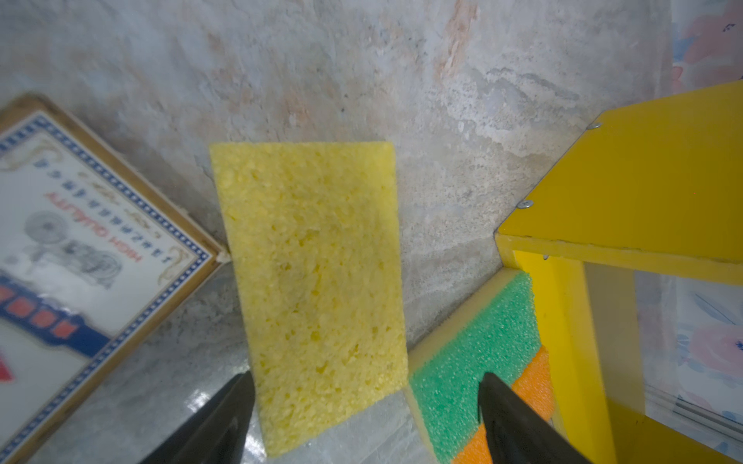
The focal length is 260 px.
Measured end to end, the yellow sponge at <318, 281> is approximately 119 mm.
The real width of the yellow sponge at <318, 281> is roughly 73 mm.
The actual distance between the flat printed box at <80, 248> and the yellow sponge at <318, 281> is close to 71 mm.
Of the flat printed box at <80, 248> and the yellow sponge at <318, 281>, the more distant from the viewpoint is the yellow sponge.
